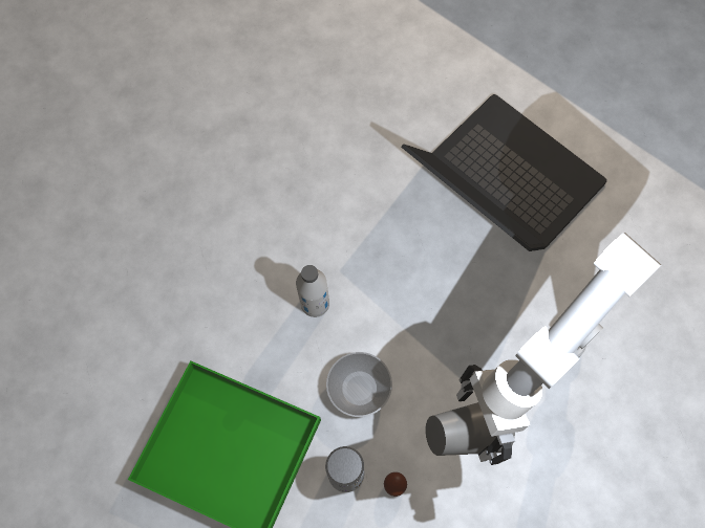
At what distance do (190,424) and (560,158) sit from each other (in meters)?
0.932

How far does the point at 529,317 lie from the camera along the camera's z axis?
156.0 centimetres

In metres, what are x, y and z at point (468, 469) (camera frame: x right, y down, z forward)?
(0.214, 0.380, 1.455)

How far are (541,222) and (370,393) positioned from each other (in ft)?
1.637

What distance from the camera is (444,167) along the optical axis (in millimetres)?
1611

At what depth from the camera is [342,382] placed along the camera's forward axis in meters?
1.513

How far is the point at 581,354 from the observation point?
1499mm

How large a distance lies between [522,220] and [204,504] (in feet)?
2.733

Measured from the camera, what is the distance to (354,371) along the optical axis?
1.521 m

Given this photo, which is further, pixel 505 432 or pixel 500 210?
pixel 500 210

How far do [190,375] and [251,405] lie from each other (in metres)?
0.133

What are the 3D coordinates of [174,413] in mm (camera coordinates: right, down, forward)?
(-335, 281, 1500)

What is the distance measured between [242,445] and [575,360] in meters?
0.729

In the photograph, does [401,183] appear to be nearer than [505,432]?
No

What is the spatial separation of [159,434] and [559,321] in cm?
83.5

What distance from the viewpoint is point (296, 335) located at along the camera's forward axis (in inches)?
61.19

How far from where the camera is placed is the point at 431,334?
1.551 m

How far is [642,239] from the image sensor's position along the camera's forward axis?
161.7cm

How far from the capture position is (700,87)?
1749 millimetres

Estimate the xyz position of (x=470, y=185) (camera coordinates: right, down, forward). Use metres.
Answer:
(0.243, -0.161, 1.627)
